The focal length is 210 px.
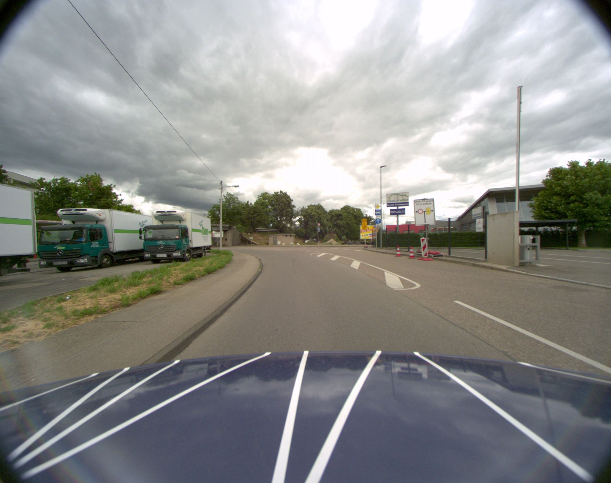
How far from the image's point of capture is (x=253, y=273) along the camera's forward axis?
1037 cm

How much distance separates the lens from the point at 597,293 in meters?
5.33

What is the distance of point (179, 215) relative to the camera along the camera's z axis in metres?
14.6

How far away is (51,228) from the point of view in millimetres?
11375

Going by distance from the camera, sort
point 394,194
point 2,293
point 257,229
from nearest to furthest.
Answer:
point 2,293 → point 394,194 → point 257,229

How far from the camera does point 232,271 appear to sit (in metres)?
11.1

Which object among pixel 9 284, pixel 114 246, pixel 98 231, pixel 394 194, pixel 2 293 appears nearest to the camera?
pixel 2 293

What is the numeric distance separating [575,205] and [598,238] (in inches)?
232

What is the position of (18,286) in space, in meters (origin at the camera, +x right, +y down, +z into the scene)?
(-11.18, 1.64, 8.31)

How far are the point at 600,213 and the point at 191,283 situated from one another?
32275mm

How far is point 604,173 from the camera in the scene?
2012cm

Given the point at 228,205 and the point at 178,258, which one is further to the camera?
the point at 228,205

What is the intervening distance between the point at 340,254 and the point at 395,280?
12.7 meters

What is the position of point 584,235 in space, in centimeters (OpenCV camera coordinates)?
(2862, -91, 2210)

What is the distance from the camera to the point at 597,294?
531cm

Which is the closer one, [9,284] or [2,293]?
[2,293]

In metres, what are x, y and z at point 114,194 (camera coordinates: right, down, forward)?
(-30.89, -7.86, 34.52)

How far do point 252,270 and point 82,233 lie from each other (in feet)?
38.1

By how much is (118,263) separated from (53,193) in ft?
128

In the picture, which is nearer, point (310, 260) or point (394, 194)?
point (310, 260)

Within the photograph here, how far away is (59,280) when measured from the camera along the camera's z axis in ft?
30.4

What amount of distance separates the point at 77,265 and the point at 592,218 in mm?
39041

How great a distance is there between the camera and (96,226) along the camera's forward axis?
1278cm
